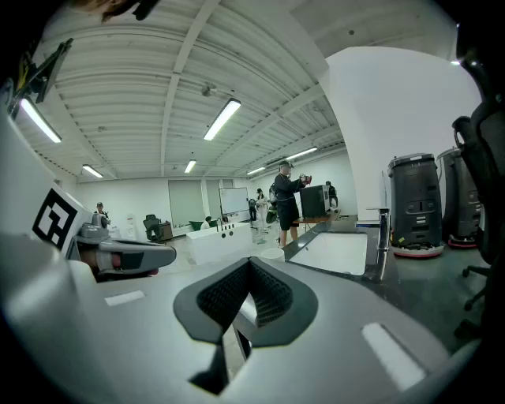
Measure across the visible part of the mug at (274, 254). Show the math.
Physical size ≈ 8.0 cm
Edges: (261, 254), (284, 254)
Size in the image = 284 - 261 = 23 px
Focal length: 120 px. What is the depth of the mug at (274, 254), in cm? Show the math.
Distance = focal length * physical size / size in the image = 120 * 8.0 / 23 = 41.7 cm
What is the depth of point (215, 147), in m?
3.535
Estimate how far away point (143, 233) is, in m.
3.583
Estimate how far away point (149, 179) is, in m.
4.136
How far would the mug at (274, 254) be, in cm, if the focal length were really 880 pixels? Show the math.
Distance = focal length * physical size / size in the image = 880 * 8.0 / 23 = 306.1 cm
